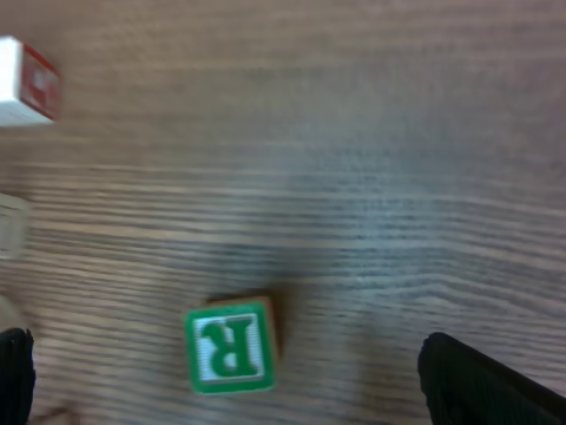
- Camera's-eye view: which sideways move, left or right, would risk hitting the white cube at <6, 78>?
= left
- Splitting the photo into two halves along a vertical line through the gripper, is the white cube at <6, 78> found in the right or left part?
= left
